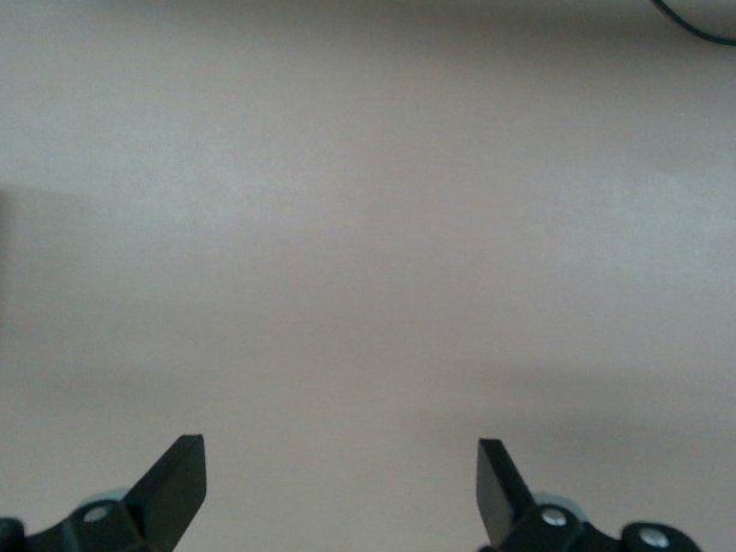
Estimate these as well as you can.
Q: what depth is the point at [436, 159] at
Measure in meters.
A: 0.564 meters
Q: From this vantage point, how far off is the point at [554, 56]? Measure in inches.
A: 21.8 inches
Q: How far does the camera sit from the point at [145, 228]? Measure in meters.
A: 0.578 meters
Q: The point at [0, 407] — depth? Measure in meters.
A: 0.592 meters
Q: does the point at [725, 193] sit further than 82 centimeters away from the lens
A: no
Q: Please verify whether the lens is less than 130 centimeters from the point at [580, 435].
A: yes
